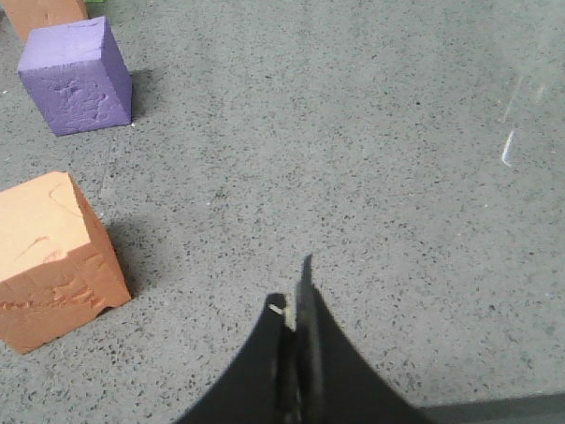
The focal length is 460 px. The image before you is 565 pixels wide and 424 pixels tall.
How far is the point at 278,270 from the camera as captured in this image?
0.272 meters

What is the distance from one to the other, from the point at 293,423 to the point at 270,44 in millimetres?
382

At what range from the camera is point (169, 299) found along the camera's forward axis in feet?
0.872

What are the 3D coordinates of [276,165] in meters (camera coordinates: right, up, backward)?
(-0.004, 0.033, -0.325)

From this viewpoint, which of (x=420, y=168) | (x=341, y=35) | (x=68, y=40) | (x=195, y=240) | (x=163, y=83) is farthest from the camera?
(x=341, y=35)

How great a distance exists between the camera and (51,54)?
0.328 meters

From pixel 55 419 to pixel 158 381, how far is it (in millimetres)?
51

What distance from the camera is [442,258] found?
26.7 cm

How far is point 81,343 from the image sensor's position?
0.832 feet

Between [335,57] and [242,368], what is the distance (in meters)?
0.364

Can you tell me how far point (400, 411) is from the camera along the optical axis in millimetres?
66

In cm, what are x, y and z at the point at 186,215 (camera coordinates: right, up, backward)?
(-6.3, -0.2, -30.3)

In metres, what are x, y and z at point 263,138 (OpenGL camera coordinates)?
(-0.014, 0.055, -0.344)

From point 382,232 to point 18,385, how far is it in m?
0.215

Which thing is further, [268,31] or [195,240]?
[268,31]

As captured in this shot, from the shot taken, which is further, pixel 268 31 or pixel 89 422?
pixel 268 31

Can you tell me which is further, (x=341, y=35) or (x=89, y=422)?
(x=341, y=35)

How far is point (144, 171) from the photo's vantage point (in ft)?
1.090

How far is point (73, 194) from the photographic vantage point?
24.2 centimetres

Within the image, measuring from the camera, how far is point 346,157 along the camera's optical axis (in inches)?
12.77

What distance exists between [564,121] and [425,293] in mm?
180

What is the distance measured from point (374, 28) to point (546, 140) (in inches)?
7.42

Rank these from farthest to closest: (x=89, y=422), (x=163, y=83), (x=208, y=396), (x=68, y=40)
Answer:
(x=163, y=83) → (x=68, y=40) → (x=89, y=422) → (x=208, y=396)
